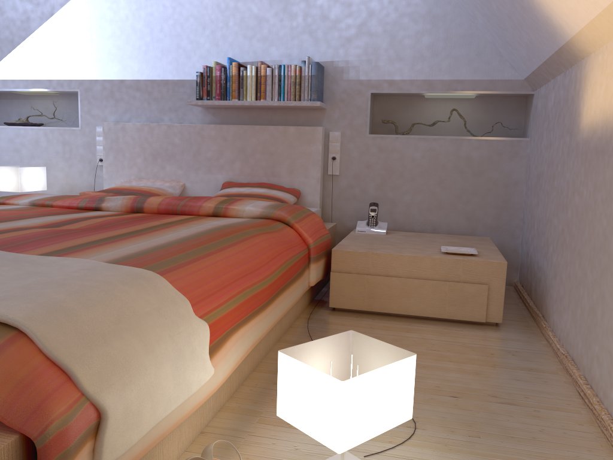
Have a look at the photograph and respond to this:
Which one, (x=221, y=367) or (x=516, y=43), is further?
(x=516, y=43)

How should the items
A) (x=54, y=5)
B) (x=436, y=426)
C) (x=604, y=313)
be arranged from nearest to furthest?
(x=436, y=426), (x=604, y=313), (x=54, y=5)

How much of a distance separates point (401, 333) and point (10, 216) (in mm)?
1851

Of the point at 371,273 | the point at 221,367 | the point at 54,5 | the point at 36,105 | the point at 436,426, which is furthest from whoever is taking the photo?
the point at 36,105

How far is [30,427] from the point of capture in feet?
2.74

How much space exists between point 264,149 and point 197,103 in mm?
536

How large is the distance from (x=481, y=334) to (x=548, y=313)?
1.16 feet

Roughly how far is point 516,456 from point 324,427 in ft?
2.10

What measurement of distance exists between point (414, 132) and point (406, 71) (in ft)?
1.58

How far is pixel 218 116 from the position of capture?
12.4ft

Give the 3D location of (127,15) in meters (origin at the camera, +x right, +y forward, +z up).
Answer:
(-1.30, 3.84, 1.55)

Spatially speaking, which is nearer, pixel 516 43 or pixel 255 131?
pixel 516 43

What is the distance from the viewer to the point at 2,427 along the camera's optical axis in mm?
858

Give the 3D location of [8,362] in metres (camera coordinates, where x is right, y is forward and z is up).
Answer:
(-0.50, 0.88, -0.22)

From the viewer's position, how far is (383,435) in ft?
5.12

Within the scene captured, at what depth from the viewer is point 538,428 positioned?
1.63m

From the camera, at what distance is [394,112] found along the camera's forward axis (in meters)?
3.79

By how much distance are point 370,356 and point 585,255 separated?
1.07 m

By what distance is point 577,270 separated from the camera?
2084 millimetres

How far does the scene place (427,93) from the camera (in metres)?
3.56

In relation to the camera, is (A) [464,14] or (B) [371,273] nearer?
(B) [371,273]

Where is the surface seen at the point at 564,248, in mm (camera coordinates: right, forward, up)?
(1124, 2316, -82)

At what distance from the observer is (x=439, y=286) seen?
263 cm
